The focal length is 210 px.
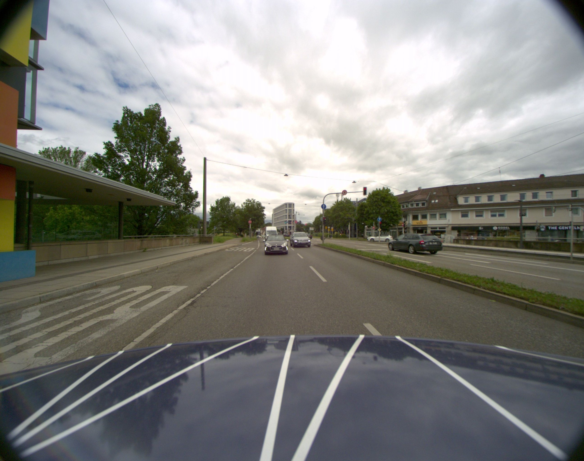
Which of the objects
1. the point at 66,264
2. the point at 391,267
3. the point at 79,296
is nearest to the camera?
the point at 79,296

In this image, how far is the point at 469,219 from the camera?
40.0 meters

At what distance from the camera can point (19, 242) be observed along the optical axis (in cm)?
740

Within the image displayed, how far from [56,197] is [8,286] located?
692 cm

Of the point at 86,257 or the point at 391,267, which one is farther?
the point at 86,257

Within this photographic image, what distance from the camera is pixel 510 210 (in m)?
37.2

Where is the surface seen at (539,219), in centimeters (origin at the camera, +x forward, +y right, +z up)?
(3538, 4250, 230)

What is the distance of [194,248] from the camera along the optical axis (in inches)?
738

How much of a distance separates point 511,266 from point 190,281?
15087mm

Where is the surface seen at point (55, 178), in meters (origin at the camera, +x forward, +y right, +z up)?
(6.48, -7.49, 1.73)

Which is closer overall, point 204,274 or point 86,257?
point 204,274

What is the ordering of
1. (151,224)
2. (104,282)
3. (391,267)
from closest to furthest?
(104,282), (391,267), (151,224)

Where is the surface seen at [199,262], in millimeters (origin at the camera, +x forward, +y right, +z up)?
(11326, -5149, -1628)

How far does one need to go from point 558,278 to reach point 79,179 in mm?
17737

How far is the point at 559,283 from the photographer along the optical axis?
22.7 ft

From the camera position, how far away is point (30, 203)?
294 inches

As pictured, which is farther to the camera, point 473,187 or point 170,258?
point 473,187

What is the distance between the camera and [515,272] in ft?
29.2

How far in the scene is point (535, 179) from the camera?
128 feet

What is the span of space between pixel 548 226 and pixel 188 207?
56.7 m

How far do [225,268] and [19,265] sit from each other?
6073 millimetres

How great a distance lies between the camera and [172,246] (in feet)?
58.3

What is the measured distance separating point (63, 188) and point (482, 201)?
181 feet
